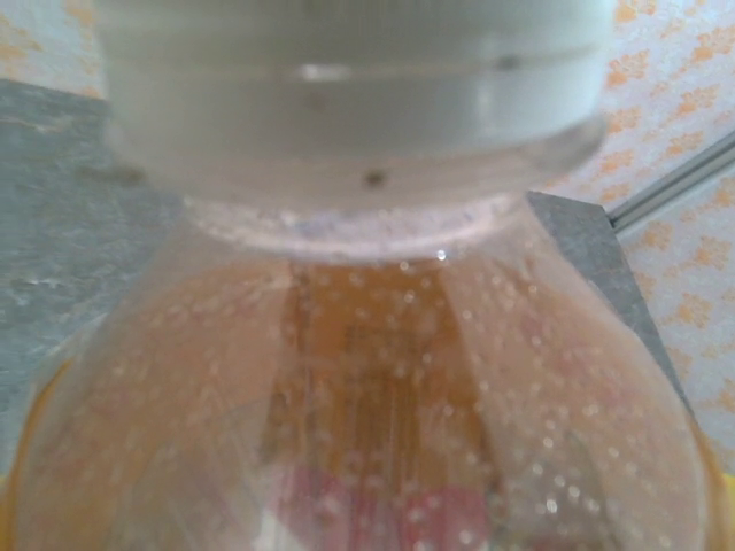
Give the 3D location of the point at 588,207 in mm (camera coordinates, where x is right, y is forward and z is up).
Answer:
(397, 787, 122)

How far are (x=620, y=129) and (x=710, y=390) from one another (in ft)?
1.378

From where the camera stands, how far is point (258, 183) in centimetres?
22.8

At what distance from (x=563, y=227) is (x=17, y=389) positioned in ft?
2.362

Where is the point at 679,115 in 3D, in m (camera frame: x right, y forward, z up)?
(0.440, 0.620, 0.224)

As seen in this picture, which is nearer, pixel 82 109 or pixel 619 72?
pixel 82 109

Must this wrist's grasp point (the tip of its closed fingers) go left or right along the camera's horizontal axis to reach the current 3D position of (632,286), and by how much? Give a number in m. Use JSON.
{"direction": "right", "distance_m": 0.441}

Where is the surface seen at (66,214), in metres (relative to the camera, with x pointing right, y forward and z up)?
(-0.267, 0.404, 0.056)

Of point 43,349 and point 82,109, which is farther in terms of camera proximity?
point 82,109

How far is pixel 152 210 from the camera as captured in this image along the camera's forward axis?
44.2 centimetres

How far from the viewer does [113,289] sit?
39.3 centimetres

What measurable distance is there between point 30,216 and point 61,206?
26 mm

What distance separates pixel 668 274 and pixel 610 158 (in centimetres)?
23.4

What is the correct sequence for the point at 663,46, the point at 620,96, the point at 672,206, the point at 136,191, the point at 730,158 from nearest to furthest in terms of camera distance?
1. the point at 136,191
2. the point at 663,46
3. the point at 620,96
4. the point at 730,158
5. the point at 672,206

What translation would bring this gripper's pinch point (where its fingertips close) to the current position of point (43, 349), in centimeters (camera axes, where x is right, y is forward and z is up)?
(-25.1, 25.7, -2.3)

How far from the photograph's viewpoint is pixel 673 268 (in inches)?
29.48

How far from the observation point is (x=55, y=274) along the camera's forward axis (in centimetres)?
37.9

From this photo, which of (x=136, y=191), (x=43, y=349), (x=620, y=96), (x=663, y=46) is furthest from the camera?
(x=620, y=96)

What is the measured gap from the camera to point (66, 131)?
0.441 meters

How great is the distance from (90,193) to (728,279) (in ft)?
2.797

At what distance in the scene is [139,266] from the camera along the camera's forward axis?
41.2 cm

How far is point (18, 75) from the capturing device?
0.444 m

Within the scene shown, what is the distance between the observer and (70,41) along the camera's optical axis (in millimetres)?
428

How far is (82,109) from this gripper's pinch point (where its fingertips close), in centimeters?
50.9

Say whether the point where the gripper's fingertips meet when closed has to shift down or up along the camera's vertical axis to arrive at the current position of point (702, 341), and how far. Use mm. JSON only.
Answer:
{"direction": "down", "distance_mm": 67}

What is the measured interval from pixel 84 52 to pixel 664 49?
630mm

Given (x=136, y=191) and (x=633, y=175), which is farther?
(x=633, y=175)
